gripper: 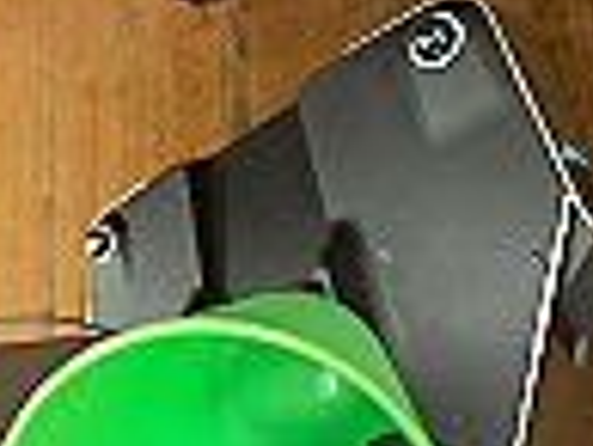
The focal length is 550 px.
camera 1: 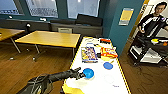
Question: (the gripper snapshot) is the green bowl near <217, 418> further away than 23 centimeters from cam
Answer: no

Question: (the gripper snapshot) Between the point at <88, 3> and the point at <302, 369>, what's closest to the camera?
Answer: the point at <302, 369>

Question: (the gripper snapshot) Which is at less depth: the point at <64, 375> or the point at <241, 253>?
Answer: the point at <64, 375>

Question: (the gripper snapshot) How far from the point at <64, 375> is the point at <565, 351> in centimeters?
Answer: around 45.0 centimeters

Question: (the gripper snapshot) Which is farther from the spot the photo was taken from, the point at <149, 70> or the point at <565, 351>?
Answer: the point at <149, 70>

